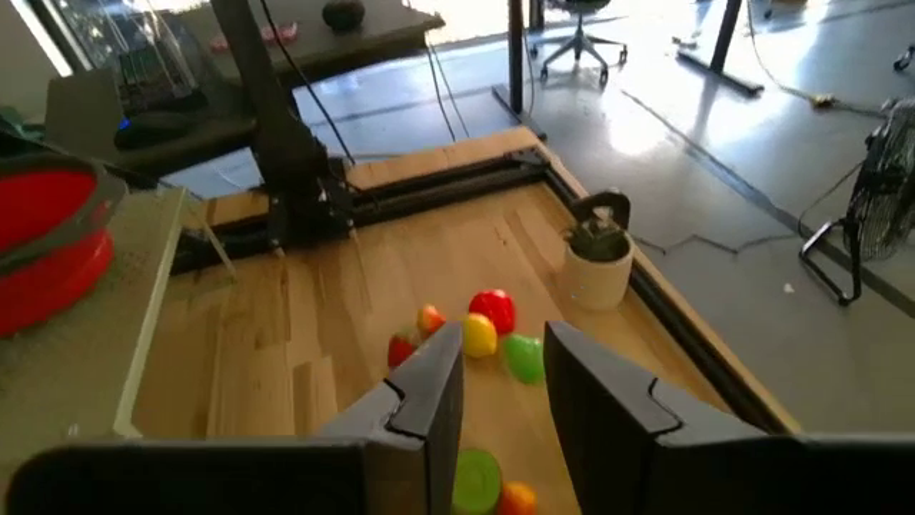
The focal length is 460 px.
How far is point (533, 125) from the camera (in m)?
2.645
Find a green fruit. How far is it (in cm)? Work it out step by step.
Location: (522, 348)
Endpoints: (521, 334), (525, 382)
Apparent size = √((525 - 521)² + (382 - 334)²) = 48 px
Physical size ≈ 4.9 cm
Distance = focal length × physical size / apparent size = 460 × 4.9 / 48 = 47.0 cm
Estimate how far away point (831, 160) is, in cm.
213.4
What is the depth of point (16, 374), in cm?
34.4
